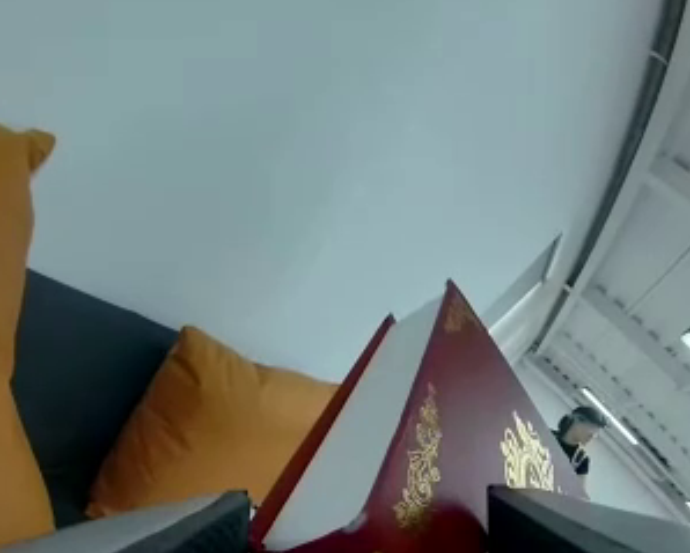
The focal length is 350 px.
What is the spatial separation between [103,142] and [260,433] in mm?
458

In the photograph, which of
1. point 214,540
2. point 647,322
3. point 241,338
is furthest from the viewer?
point 647,322

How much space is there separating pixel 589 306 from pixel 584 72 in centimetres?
290.0

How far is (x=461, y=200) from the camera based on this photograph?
94.4cm

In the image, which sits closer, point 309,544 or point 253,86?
point 309,544

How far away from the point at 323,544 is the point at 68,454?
0.60 m

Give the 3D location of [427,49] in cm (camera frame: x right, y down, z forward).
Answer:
(13.4, -39.5, 55.2)

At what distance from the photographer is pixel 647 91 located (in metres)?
1.43

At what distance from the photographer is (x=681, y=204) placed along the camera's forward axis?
1.69 metres

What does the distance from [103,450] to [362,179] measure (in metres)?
0.66

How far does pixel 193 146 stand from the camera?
42.9 cm

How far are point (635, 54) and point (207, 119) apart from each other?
1.68 metres

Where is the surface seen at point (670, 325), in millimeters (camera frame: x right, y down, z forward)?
(2855, 342, 2347)

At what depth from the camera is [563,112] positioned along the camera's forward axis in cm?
100.0

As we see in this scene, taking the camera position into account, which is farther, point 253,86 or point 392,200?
point 392,200

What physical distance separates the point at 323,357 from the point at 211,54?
0.80 metres

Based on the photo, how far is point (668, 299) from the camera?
225.1cm

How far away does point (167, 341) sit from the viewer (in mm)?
531

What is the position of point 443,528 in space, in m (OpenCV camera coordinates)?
(0.023, 0.060, 0.069)

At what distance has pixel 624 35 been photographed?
3.040ft

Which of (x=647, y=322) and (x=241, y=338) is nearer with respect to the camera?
(x=241, y=338)

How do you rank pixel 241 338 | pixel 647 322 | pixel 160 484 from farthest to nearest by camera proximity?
pixel 647 322, pixel 241 338, pixel 160 484

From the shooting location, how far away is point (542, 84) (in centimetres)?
82.7
